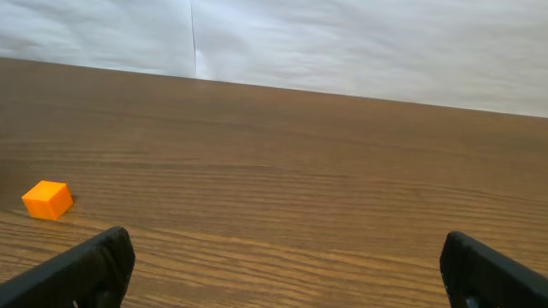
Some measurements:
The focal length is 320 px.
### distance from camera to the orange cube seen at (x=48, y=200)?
approx. 31 cm

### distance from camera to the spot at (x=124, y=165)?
approx. 40 cm

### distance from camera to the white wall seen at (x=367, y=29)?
approx. 55 cm

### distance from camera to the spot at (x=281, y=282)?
approx. 28 cm

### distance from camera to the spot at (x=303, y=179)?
approx. 40 cm

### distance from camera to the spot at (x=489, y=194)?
approx. 39 cm

